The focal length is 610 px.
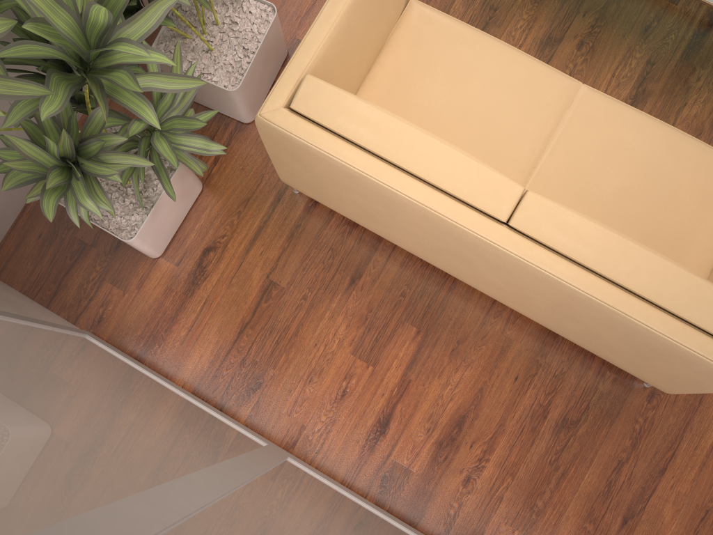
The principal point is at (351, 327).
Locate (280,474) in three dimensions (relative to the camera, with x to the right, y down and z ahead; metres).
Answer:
(-0.25, 0.52, 2.15)

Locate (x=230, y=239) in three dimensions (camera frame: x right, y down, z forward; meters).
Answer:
(-0.55, -0.40, 2.80)

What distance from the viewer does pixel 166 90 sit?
1.75 m

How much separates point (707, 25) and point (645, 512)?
7.20ft

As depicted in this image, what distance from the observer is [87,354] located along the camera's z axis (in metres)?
2.29

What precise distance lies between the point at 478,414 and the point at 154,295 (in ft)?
5.03

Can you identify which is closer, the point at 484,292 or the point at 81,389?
the point at 81,389

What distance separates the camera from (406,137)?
1941mm

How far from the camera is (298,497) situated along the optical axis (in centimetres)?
197

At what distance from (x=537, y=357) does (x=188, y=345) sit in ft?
5.04

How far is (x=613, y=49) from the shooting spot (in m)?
2.81

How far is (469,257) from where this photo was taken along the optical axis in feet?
7.08

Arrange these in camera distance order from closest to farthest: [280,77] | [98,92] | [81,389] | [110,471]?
[110,471] < [98,92] < [81,389] < [280,77]

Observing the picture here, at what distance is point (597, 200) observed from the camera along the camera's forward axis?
7.57ft

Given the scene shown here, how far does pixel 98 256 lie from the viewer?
2820mm

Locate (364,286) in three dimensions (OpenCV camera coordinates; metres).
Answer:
(0.06, -0.18, 2.74)

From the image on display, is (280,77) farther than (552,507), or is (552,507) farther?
(552,507)

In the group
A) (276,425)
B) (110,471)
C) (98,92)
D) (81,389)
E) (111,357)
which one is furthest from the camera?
(276,425)

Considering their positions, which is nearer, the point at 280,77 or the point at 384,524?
the point at 280,77

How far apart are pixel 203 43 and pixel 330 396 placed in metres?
1.61

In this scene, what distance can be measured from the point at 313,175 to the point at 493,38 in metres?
0.91

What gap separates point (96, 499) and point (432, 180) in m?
1.34

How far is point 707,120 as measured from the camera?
2.75m
